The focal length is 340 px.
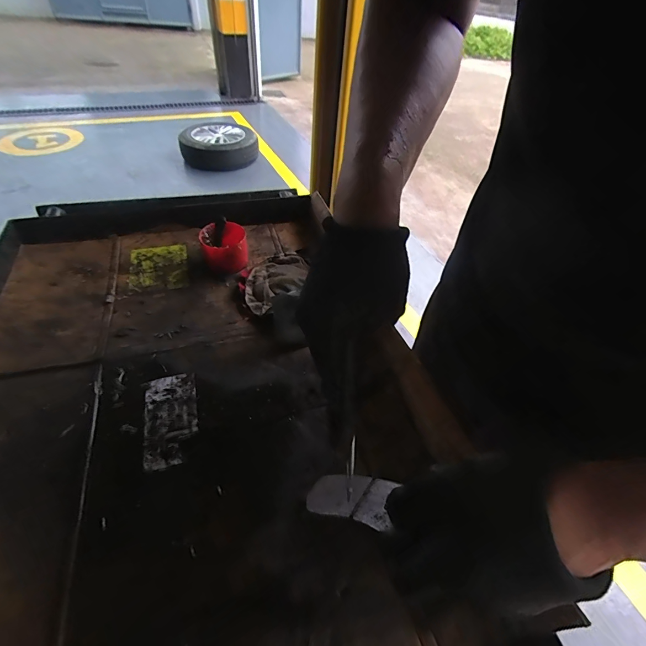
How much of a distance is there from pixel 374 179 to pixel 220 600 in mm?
334

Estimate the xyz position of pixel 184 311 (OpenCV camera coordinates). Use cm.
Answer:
(-18.2, -1.5, 44.5)

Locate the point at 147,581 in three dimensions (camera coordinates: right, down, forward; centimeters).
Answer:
(-13.1, 19.3, 25.3)

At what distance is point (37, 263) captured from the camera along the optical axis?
48.6 cm

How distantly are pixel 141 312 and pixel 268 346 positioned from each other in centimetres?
17.8

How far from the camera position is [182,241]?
546 mm

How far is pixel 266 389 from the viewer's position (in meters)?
0.372

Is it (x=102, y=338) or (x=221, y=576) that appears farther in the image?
(x=102, y=338)

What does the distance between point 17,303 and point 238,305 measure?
282 mm

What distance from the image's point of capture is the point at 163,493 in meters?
0.298

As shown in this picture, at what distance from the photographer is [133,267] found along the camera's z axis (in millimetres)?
497

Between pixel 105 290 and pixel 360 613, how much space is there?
47.1cm

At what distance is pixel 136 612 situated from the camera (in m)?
0.240

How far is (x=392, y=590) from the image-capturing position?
25.6cm

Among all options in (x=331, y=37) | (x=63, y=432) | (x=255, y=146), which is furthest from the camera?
(x=255, y=146)

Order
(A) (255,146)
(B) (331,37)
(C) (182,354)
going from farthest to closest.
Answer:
1. (A) (255,146)
2. (B) (331,37)
3. (C) (182,354)

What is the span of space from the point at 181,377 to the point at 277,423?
0.121 m

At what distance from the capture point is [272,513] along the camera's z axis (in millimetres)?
288

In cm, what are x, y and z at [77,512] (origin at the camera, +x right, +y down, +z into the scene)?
(-20.5, 15.7, 28.1)

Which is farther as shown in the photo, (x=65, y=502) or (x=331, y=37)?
(x=331, y=37)

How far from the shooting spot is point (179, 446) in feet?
1.069

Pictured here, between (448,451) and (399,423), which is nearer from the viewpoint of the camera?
(448,451)

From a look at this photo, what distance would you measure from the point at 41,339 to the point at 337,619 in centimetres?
41.9
